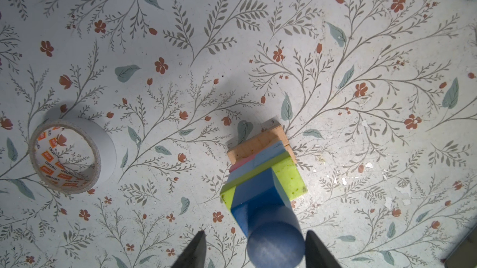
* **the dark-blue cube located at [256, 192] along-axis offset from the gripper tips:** 21 mm.
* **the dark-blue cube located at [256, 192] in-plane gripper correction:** Right 2 mm, up 13 mm.
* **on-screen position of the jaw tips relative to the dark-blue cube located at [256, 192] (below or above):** Below.
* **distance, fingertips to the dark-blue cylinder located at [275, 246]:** 12 mm.
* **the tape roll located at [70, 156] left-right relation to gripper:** Left.
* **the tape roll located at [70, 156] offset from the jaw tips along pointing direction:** 154 mm.
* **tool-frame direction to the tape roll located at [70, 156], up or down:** Down.
